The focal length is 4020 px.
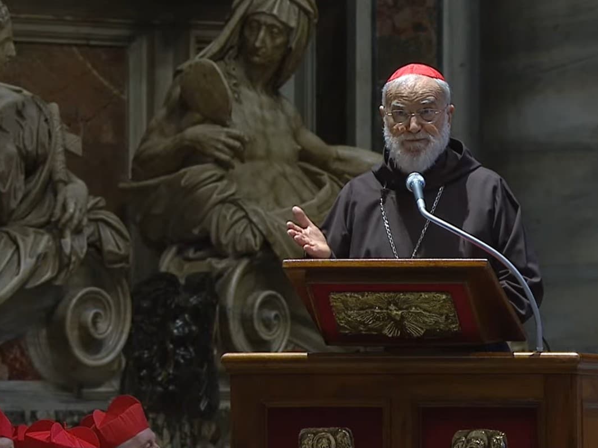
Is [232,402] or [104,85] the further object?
[104,85]

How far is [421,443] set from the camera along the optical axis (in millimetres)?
9304

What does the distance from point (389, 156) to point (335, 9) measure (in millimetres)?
8518

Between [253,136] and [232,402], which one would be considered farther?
[253,136]

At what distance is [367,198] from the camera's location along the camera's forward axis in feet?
35.0

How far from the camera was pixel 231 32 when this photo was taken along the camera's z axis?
17.0 m

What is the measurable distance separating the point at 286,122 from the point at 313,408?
26.2 ft

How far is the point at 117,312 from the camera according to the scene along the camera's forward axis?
16204 millimetres

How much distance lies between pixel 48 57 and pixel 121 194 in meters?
0.80

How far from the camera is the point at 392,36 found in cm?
1869

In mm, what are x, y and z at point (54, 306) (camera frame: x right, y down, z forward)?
(-967, 327, 15931)

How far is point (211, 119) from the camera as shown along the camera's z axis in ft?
54.4

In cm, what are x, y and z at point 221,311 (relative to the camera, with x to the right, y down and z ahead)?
(-32, 35, 1631)

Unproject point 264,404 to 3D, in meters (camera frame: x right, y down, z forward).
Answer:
(-0.08, 0.43, 9.53)

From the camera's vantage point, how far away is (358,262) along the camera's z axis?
9.10 meters

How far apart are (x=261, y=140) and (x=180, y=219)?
2.25ft

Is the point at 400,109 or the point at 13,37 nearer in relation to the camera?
the point at 400,109

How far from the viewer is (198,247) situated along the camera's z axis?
54.8 feet

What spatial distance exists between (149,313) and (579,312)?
92.2 inches

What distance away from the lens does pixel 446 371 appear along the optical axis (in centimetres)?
924

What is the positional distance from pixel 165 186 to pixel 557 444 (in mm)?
7754
